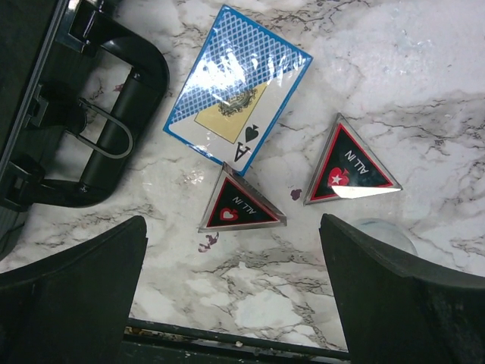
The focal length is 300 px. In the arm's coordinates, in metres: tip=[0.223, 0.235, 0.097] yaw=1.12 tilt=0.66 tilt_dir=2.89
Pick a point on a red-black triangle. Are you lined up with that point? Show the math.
Red-black triangle: pixel (235, 208)
Spot straight below the gripper: (250, 192)
Gap right in the picture ≈ -0.012 m
Gap up in the picture ≈ -0.014 m
Picture right, in the arm's axes = (cos(yaw), sin(yaw)) = (cos(1.12), sin(1.12)) = (0.436, 0.900)
Picture up, in the arm's axes = (-sin(yaw), cos(yaw)) = (-0.900, 0.436)
Move = gap right × picture right + gap up × picture up = -0.012 × (0.436, 0.900) + (-0.014) × (-0.900, 0.436) = (0.007, -0.017) m
New position = tip + move = (0.223, 0.235) + (0.007, -0.017) = (0.230, 0.218) m
Distance to move = √(0.007² + (-0.017)²) = 0.018 m
Lined up (within 0.02 m)? 0.018 < 0.02, so yes
